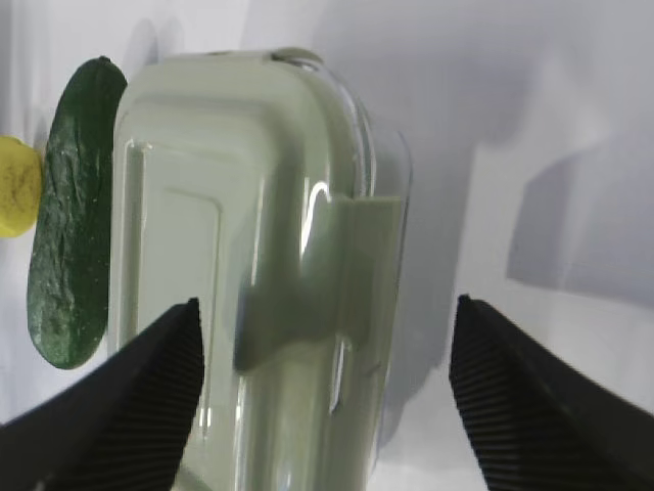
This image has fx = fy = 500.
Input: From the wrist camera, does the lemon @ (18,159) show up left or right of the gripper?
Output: Left
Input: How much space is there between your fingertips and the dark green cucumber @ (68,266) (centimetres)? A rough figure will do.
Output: 20 cm
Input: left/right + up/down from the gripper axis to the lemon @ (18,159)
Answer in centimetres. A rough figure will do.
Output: 20 cm left, 3 cm down
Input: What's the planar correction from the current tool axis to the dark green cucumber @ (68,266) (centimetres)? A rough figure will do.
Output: 13 cm left, 5 cm down
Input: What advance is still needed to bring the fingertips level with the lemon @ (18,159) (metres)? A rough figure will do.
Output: 0.24 m
